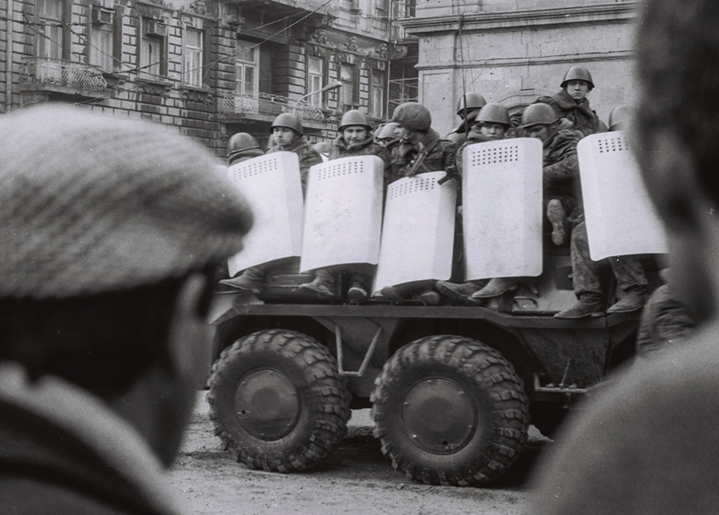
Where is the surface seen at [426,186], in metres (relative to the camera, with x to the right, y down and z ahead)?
(0.45, -0.47, 8.68)

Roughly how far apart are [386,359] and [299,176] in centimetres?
146

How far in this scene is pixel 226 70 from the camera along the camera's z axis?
31688 mm

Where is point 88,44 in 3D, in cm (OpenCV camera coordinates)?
(-510, -400, 2422)

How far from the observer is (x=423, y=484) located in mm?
8383

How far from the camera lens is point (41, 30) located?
24.5m

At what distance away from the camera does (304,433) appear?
341 inches

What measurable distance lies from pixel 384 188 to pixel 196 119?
20.3 metres

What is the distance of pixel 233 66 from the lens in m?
32.9

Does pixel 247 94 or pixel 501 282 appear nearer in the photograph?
pixel 501 282

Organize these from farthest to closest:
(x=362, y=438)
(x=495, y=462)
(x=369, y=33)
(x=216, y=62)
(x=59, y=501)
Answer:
(x=369, y=33) > (x=216, y=62) > (x=362, y=438) > (x=495, y=462) > (x=59, y=501)

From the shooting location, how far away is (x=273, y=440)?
881cm

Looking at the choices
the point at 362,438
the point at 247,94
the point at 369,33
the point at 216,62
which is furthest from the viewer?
the point at 369,33

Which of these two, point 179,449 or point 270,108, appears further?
point 270,108

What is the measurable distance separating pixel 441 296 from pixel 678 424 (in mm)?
7931

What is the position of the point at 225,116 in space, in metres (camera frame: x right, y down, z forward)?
(-3.19, -3.35, 30.61)

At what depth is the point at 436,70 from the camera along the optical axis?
73.4ft

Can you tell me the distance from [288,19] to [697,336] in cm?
3602

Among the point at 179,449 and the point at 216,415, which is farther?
the point at 216,415

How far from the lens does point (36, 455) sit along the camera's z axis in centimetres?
76

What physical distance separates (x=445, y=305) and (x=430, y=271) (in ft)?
0.88

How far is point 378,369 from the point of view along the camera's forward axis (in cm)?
893

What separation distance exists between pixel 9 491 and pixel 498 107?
28.0 ft
